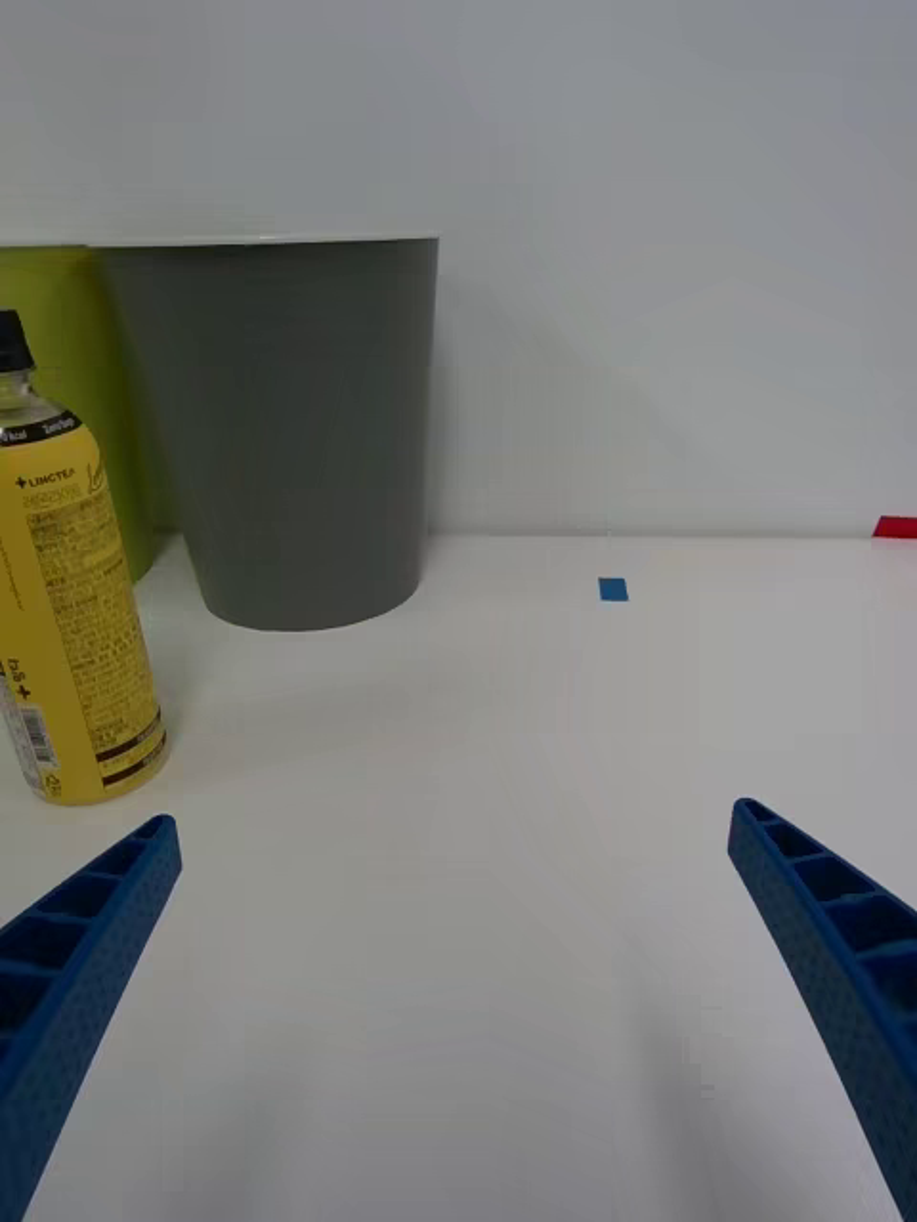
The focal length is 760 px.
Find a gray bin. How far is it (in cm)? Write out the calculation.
Pixel: (287, 430)
Endpoints: (266, 243), (277, 630)
Span in the image = sqrt((277 - 266)^2 + (630 - 243)^2) = 387 px
Real span: about 22.8 cm
Distance = focal length * real span / span in the image = 760 * 22.8 / 387 = 44.8 cm
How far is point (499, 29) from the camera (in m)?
0.475
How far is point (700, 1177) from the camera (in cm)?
20.1
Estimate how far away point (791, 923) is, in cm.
11.7
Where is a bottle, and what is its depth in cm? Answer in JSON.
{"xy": [65, 611], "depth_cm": 29.6}
